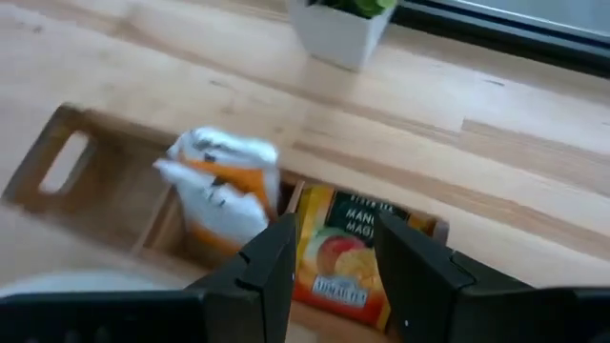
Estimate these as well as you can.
[request] hand lined up w/ the orange sachet located at column 333, row 262 to within 23 millimeters?
[reply] no
[request] Project the fingertip-to-orange sachet located at column 333, row 262 vector onto the approach axis: how long is it? Answer in mm. Digits only.
[reply] 48
